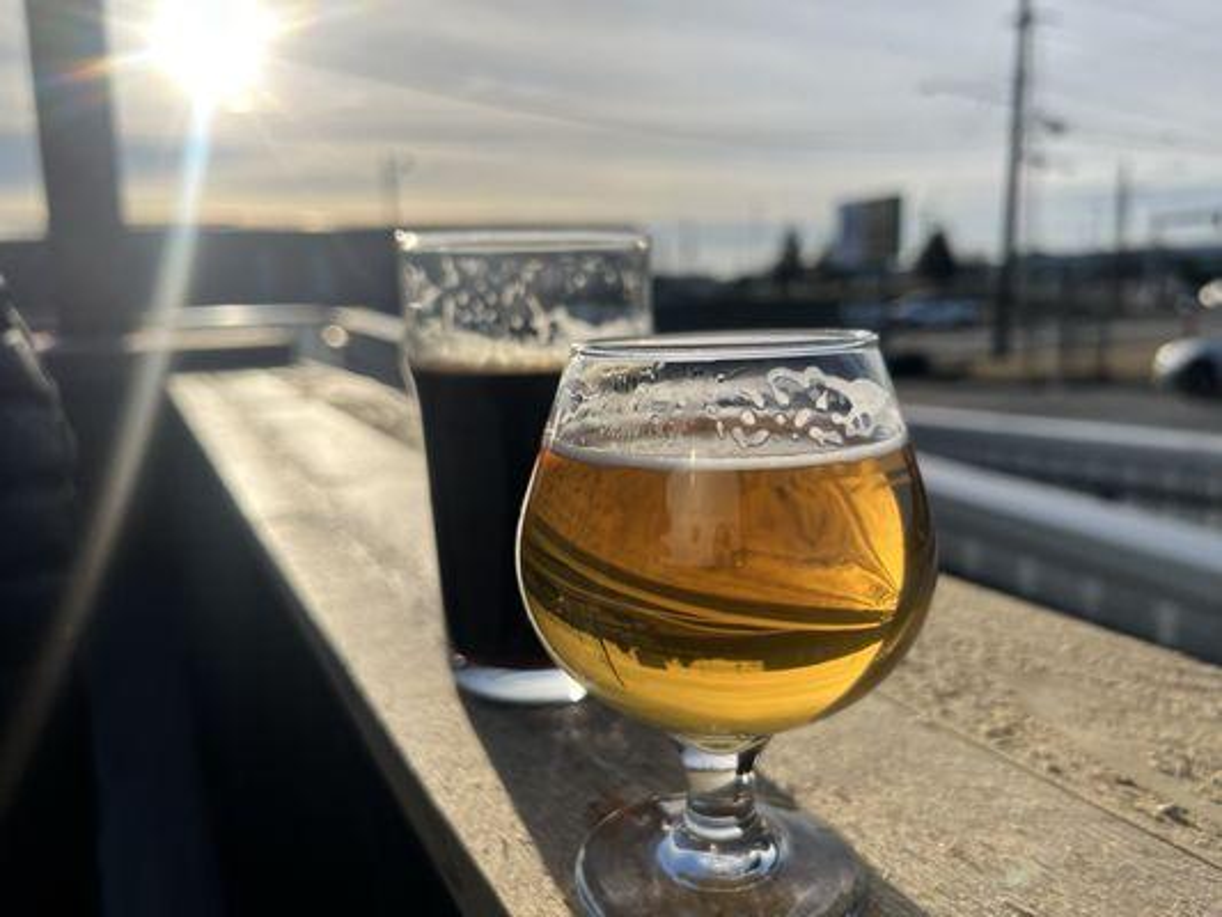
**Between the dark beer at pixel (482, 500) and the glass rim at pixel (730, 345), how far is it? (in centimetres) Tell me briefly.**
Straight line: 12.1 cm.

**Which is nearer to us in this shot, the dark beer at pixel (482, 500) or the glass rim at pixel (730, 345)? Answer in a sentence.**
The glass rim is in front.

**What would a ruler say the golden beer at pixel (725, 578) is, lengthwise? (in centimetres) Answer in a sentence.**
I make the golden beer at pixel (725, 578) about 8.9 cm.

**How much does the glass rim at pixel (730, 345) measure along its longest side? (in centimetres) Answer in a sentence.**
I'd guess 6.9 cm.

